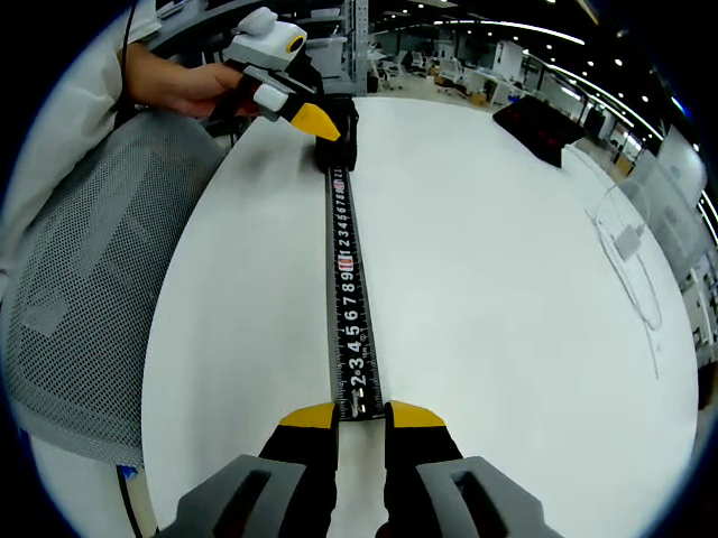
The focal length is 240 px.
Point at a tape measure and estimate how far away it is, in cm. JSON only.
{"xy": [357, 387], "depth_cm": 11.7}
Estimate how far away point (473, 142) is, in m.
0.309
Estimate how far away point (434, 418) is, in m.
0.082
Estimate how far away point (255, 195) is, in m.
0.222
